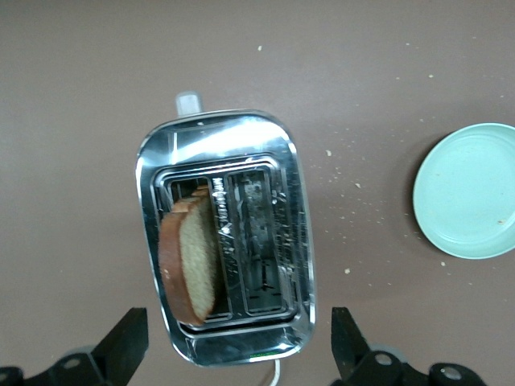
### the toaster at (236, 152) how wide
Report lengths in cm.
~15.3 centimeters

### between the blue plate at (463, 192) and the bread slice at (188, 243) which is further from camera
the blue plate

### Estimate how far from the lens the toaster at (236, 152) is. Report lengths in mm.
~275 millimeters

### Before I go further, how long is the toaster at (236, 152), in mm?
~243 millimeters

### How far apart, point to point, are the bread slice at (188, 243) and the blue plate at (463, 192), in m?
~0.420 meters

